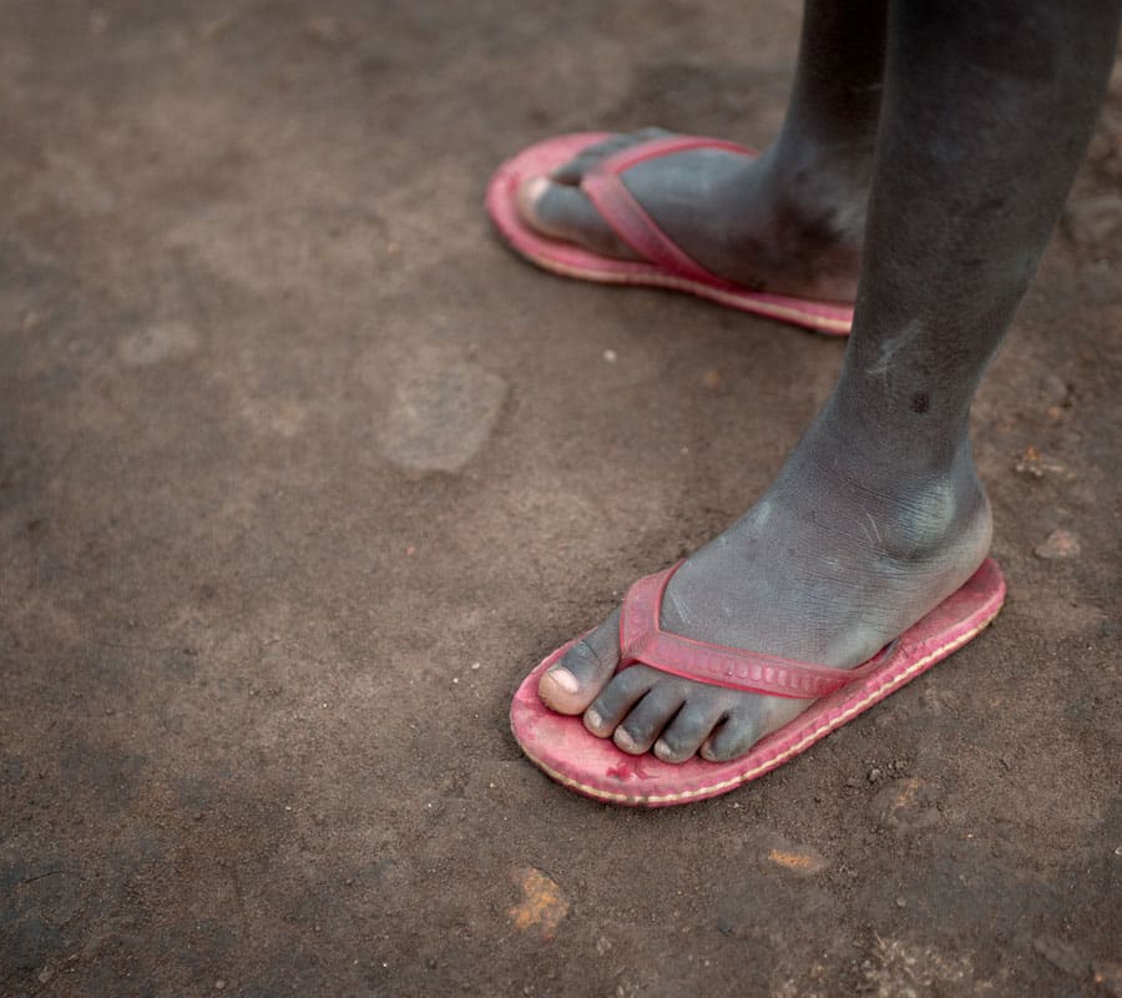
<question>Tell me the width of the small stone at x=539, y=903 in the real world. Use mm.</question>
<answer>My estimate is 22 millimeters.</answer>
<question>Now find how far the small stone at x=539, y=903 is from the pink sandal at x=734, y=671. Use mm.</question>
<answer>About 123 millimeters.</answer>
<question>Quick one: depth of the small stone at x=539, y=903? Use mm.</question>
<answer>It's about 687 millimeters away.</answer>
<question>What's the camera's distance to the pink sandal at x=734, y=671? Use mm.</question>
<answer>The pink sandal at x=734, y=671 sits about 712 millimeters away.</answer>
